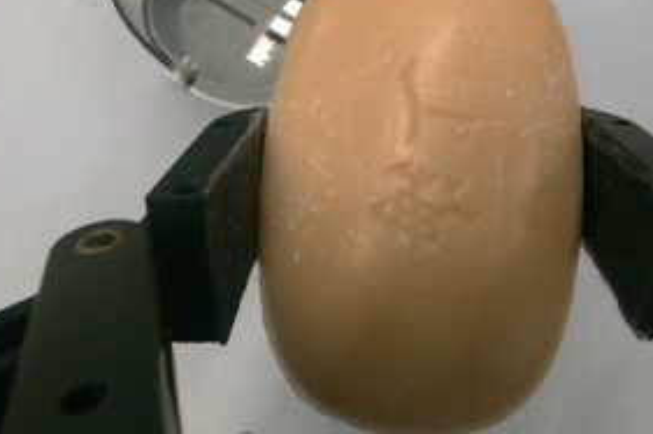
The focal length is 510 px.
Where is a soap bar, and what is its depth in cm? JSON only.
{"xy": [421, 198], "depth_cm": 7.9}
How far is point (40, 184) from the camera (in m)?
0.201
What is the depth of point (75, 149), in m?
0.203
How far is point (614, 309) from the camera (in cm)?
19.0
